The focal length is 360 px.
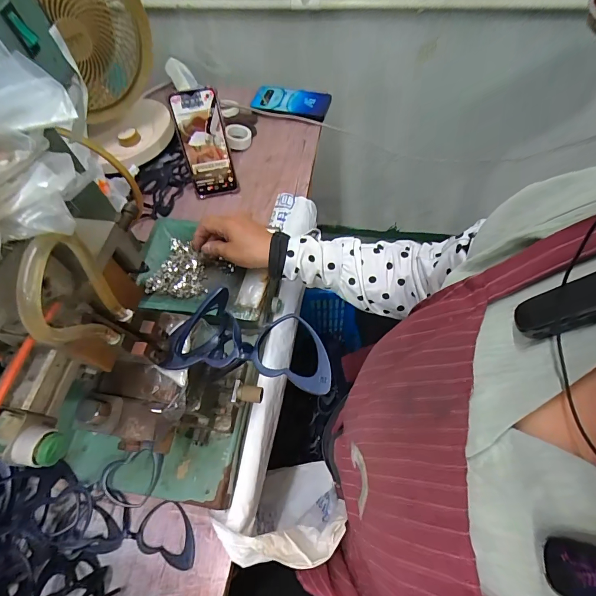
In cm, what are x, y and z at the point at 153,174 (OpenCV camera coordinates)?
(-27.6, -23.6, 68.3)

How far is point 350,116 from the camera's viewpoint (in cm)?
90.5

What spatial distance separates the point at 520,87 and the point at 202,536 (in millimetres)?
1068

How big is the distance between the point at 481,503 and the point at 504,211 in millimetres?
218

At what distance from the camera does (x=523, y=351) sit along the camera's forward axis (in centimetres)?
22.4

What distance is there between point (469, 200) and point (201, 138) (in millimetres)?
1083

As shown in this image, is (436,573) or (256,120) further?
(256,120)

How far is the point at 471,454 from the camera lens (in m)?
0.221

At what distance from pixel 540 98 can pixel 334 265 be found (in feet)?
2.652

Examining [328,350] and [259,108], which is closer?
[259,108]

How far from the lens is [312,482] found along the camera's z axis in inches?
27.16

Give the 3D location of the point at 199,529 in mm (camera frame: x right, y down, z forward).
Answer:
(-113, 266, 411)

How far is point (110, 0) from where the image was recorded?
21.00 inches

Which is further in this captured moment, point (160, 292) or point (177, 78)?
point (177, 78)

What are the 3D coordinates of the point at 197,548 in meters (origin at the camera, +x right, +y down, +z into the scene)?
(-0.113, 0.282, 0.402)

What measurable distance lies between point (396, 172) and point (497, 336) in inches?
41.66

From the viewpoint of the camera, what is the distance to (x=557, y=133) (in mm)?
924

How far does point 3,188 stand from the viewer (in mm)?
150

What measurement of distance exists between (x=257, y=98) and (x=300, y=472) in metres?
0.786

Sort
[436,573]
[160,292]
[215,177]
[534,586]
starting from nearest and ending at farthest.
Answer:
[534,586], [436,573], [160,292], [215,177]

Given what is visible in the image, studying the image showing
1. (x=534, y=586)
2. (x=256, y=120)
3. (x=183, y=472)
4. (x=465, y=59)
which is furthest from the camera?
(x=465, y=59)

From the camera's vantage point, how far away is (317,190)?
1.204 metres

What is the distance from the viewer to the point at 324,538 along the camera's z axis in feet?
1.318
